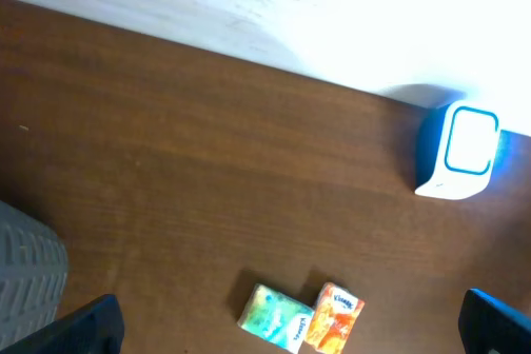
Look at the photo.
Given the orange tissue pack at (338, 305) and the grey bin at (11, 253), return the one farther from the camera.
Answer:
The orange tissue pack.
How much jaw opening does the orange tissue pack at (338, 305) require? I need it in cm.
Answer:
4.9 centimeters.
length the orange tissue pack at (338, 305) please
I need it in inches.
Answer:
3.1 inches.
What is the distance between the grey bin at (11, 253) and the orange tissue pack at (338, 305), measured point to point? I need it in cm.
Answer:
32.4 centimeters.
